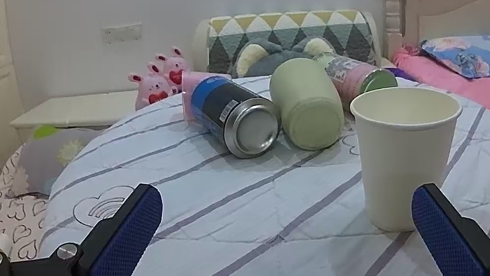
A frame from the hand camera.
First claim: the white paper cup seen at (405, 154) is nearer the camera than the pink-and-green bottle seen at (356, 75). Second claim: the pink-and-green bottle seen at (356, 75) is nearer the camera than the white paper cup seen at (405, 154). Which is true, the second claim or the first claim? The first claim.
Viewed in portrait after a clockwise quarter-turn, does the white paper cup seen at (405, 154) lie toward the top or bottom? Bottom.
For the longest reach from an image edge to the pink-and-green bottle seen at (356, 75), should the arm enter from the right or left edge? Left.
